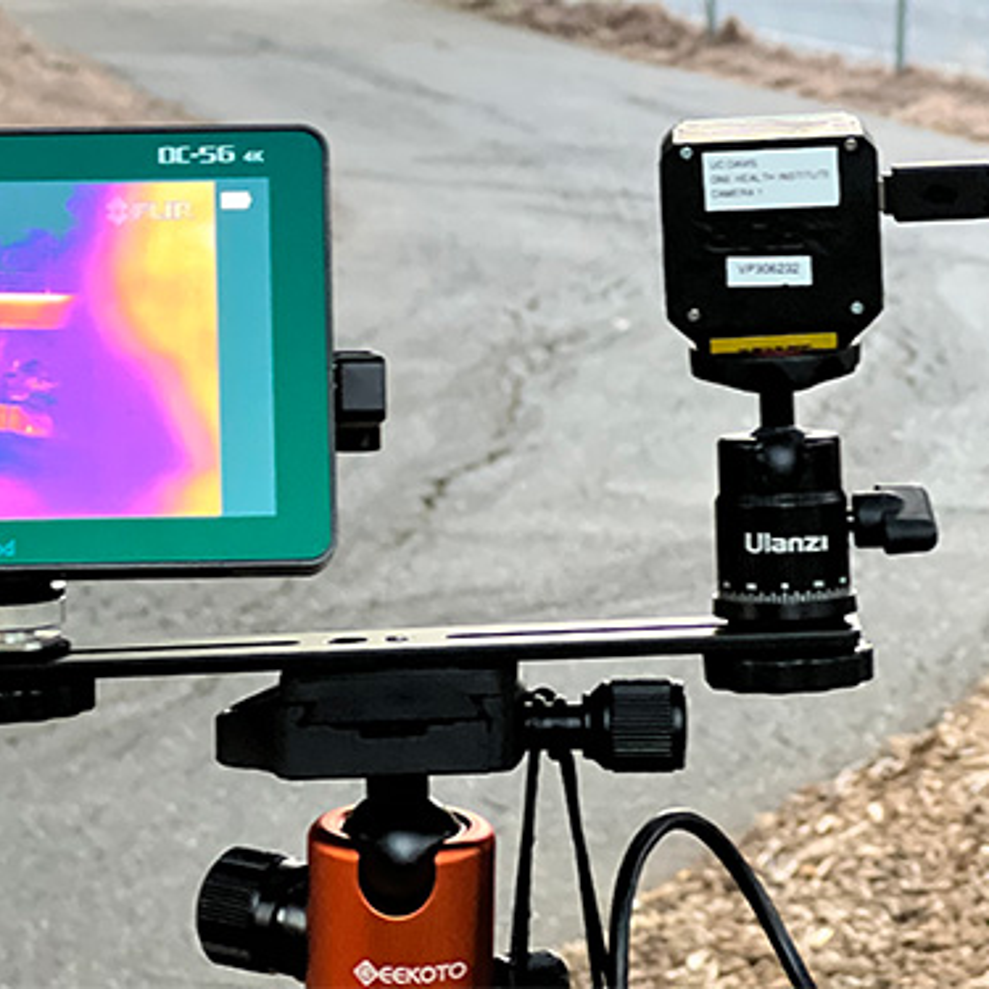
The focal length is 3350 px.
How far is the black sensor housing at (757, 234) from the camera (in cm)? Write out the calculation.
Edge pixels: (771, 117), (771, 354)
Physical size ≈ 4.7 cm
Size in pixels = 354 - 117 = 237 px
Depth = focal length * physical size / size in pixels = 3350 * 4.7 / 237 = 66.4 cm
